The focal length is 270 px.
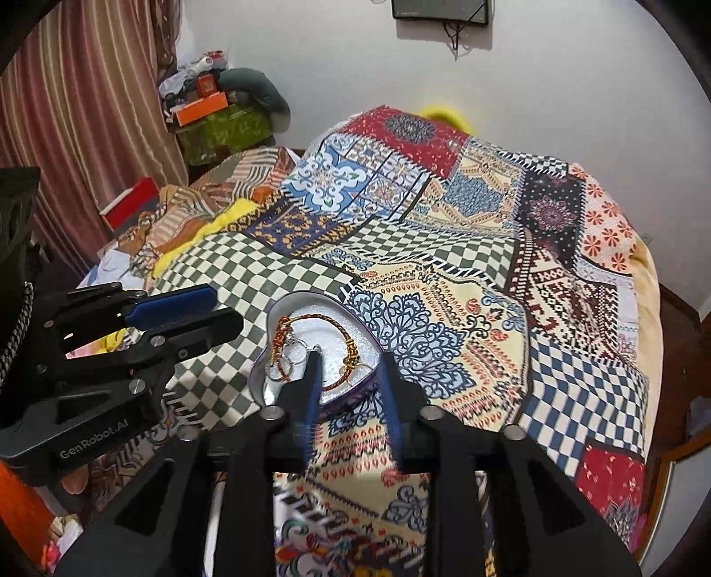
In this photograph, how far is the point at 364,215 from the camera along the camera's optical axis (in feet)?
1.310

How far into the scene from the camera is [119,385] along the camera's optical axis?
0.071 m

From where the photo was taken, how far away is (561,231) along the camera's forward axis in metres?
0.363

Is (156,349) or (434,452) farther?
(156,349)

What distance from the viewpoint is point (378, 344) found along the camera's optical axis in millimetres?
183

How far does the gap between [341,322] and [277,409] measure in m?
0.131

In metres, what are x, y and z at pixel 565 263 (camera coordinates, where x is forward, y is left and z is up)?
(0.346, -0.361, 0.049)

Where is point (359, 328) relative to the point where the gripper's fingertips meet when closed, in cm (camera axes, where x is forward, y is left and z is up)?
(6.8, -0.8, 1.2)

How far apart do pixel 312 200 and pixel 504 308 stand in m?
0.318

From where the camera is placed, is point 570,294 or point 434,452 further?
point 570,294

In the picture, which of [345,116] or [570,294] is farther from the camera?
[345,116]

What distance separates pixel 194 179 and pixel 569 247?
75.02 inches

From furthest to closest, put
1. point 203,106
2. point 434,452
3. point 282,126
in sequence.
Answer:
point 282,126
point 203,106
point 434,452

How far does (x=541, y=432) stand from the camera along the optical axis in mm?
147

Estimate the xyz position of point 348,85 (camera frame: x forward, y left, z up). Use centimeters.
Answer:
(109.1, -1.1, 104.5)

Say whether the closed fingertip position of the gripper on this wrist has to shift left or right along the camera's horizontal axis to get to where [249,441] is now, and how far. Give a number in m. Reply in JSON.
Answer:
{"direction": "left", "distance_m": 0.028}

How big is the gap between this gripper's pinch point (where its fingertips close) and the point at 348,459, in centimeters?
6.8

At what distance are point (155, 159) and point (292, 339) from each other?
178.5 cm

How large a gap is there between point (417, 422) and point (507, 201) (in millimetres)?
512

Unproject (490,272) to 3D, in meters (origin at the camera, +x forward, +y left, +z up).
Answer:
(0.256, -0.149, 0.022)

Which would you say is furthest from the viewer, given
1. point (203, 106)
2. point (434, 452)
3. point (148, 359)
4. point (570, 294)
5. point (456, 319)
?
point (203, 106)

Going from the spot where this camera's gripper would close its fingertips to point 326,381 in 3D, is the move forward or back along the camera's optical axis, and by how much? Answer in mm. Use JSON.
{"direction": "forward", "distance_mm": 56}

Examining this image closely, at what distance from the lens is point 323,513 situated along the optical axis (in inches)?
4.89

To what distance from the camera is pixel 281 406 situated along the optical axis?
0.084 metres

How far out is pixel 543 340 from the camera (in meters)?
0.210

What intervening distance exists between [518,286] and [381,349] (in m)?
0.191

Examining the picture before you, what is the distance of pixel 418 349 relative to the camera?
0.213 metres
